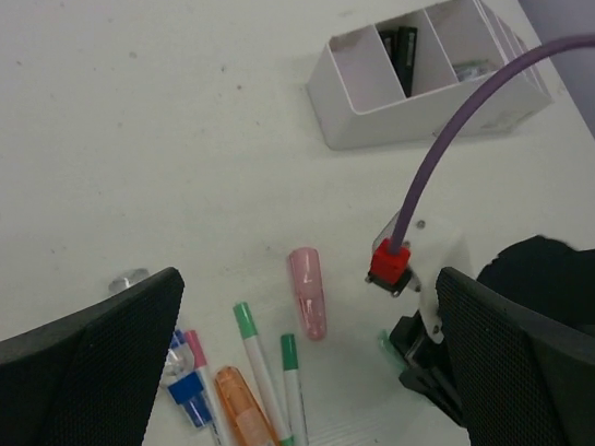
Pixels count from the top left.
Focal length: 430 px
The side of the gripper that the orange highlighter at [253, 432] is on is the left.
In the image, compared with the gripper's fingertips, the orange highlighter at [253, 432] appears lower.
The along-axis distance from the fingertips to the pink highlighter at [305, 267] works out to 6.1 in.
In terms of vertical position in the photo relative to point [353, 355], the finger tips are further up.
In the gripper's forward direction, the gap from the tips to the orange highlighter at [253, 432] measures 0.8 in.
